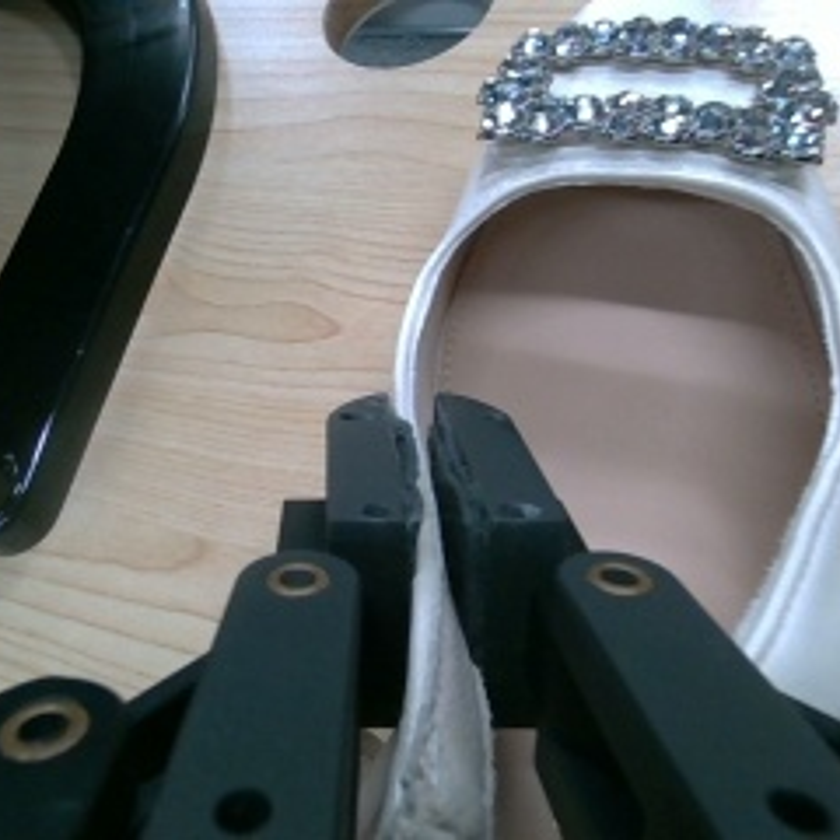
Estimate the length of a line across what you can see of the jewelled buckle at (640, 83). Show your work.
Physical size ≈ 4.9 cm
Opposite edges: (497, 71), (835, 100)
Size in the image = √((835 - 497)² + (100 - 71)²) = 339 px
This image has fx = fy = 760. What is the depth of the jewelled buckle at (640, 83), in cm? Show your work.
Depth = focal length · physical size / size in the image = 760 · 4.9 / 339 = 11.0 cm
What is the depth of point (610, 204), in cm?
13.9
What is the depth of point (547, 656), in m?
0.077
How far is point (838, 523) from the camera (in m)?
0.087
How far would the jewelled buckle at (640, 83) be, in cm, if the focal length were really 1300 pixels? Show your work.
Depth = focal length · physical size / size in the image = 1300 · 4.9 / 339 = 18.8 cm
